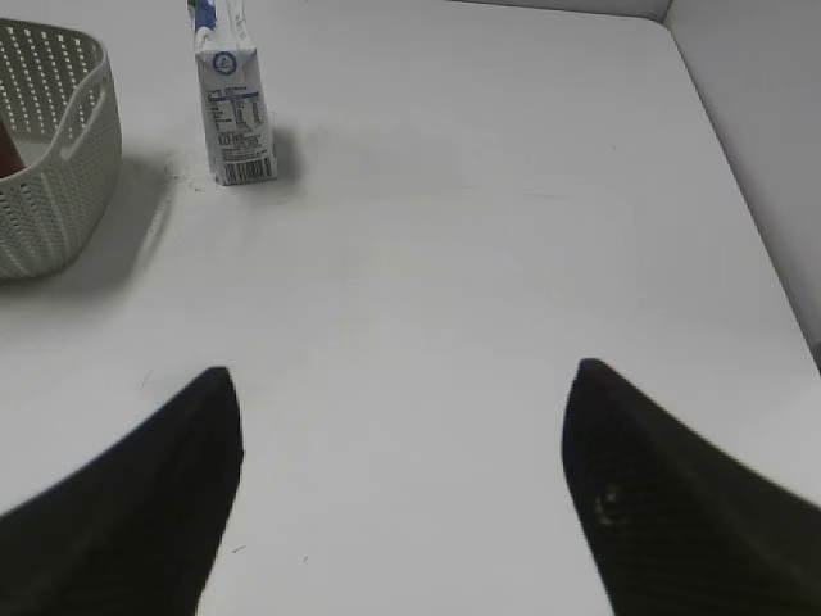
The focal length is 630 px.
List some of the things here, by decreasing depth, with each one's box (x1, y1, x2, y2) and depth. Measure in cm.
1. white plastic basket: [0, 19, 122, 278]; 43.3 cm
2. white milk carton: [189, 0, 277, 185]; 41.6 cm
3. dark red object: [0, 121, 24, 178]; 36.5 cm

